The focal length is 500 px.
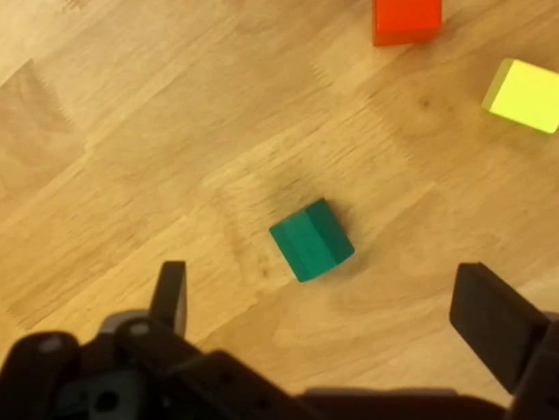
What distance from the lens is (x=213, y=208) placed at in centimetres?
33.1

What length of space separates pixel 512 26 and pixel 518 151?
0.069m

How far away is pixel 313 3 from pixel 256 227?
0.467 ft

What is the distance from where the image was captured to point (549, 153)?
30.1 centimetres

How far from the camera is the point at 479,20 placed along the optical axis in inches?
11.79

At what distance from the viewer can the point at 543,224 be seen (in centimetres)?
30.5

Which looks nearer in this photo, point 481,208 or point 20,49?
point 481,208

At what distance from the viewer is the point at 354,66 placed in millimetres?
311

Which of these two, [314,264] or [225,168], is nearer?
[314,264]

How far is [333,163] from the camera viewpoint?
318 millimetres

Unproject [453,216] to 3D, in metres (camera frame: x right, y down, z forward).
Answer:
(0.102, 0.004, 0.311)

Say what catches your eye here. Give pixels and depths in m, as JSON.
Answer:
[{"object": "green hexagonal wooden-looking block", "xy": [310, 242], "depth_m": 0.286}, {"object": "bright yellow boxy block", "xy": [533, 97], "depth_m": 0.273}]

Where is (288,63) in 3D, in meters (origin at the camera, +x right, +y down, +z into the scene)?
(0.005, -0.091, 0.316)

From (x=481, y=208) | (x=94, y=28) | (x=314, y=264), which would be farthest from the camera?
(x=94, y=28)

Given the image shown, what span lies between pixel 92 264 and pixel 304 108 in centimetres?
18.3

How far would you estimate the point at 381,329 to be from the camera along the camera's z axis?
0.323m

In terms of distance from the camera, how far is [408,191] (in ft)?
1.027

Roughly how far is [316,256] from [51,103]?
0.214m
